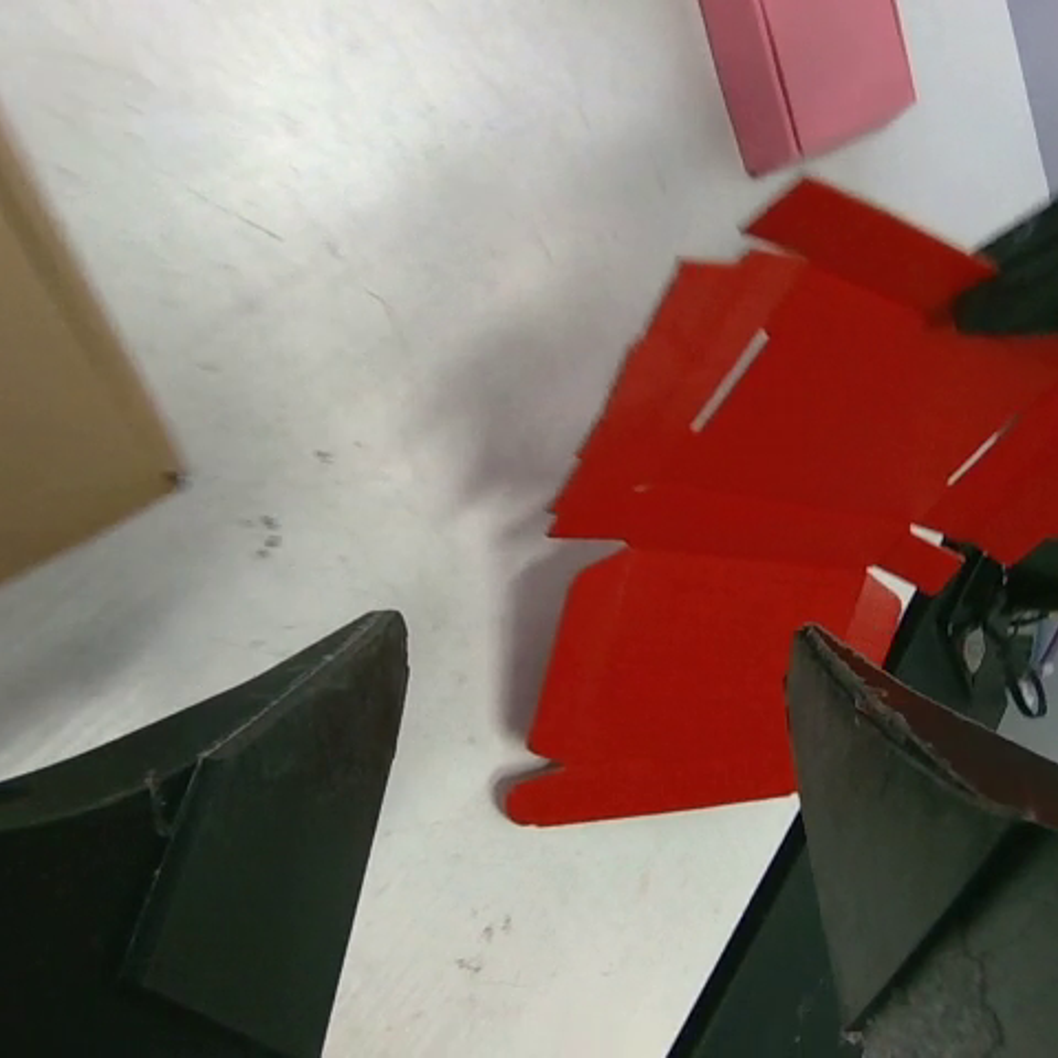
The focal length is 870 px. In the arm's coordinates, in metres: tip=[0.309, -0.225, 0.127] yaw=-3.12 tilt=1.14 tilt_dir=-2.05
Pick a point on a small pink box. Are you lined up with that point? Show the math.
Small pink box: pixel (814, 71)
Spot straight below the gripper: (291, 611)
Offset right in the picture ≈ 0.208 m
Offset up in the picture ≈ 0.223 m
Picture right, in the arm's axes = (cos(yaw), sin(yaw)) = (cos(-3.12), sin(-3.12)) = (-1.000, -0.022)
Picture up, in the arm's axes = (-sin(yaw), cos(yaw)) = (0.022, -1.000)
Move = offset right · picture right + offset up · picture up = 0.208 · (-1.000, -0.022) + 0.223 · (0.022, -1.000) = (-0.203, -0.228) m
Target = tip + move = (0.309, -0.225) + (-0.203, -0.228) = (0.106, -0.453) m
Distance to move = √((-0.203)² + (-0.228)²) = 0.305 m
Lined up (within 0.02 m)? 0.305 ≥ 0.02, so no
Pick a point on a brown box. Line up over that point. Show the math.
Brown box: pixel (45, 446)
Spot straight below the gripper: (291, 611)
Offset right in the picture ≈ -0.071 m
Offset up in the picture ≈ 0.031 m
Picture right, in the arm's axes = (cos(yaw), sin(yaw)) = (cos(-3.12), sin(-3.12)) = (-1.000, -0.022)
Picture up, in the arm's axes = (-sin(yaw), cos(yaw)) = (0.022, -1.000)
Move = offset right · picture right + offset up · picture up = -0.071 · (-1.000, -0.022) + 0.031 · (0.022, -1.000) = (0.072, -0.029) m
Target = tip + move = (0.309, -0.225) + (0.072, -0.029) = (0.381, -0.254) m
Distance to move = √(0.072² + (-0.029)²) = 0.078 m
Lined up before the move (within 0.02 m)? 0.078 ≥ 0.02, so no
